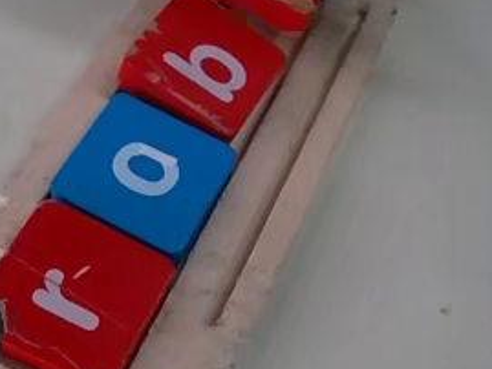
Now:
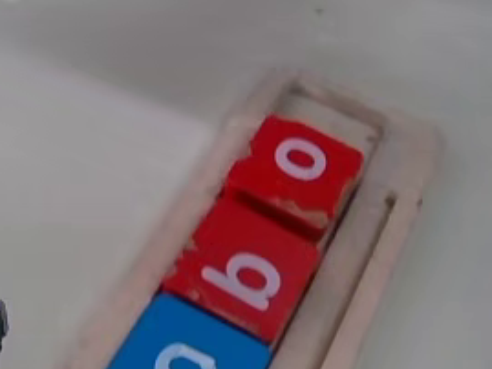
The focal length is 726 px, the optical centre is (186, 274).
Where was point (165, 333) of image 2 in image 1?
[124, 131]
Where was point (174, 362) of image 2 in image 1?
[134, 160]
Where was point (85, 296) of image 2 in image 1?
[36, 102]
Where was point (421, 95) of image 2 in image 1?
out of view
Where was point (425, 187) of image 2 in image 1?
out of view
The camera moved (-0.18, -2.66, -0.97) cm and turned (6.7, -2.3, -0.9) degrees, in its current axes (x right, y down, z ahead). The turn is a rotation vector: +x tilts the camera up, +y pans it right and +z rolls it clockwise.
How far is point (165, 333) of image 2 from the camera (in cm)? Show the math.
In image 1: (124, 131)
Lens distortion: small
With the camera's turn undone = (124, 131) rotated by (-6.7, 2.3, 0.9) degrees = (156, 217)
Shift in y = 217 - 333 = -116 px
Pixels from centre = 217 - 274 = -57 px
Depth = (focal length × move down - pixels from centre × move ahead) / shift = (726 × (-2.66) - (-57) × (-0.97)) / (-116) = (-1931.16 - 55.29) / (-116) = -1986.45 / (-116) = 17.1 cm
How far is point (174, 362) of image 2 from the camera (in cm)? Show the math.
In image 1: (134, 160)
Lens distortion: small
With the camera's turn undone = (134, 160) rotated by (-6.7, 2.3, 0.9) degrees = (165, 245)
Shift in y = 245 - 362 = -117 px
Pixels from centre = 245 - 274 = -29 px
Depth = (focal length × move down - pixels from centre × move ahead) / shift = (726 × (-2.66) - (-29) × (-0.97)) / (-117) = (-1931.16 - 28.13) / (-117) = -1959.29 / (-117) = 16.7 cm
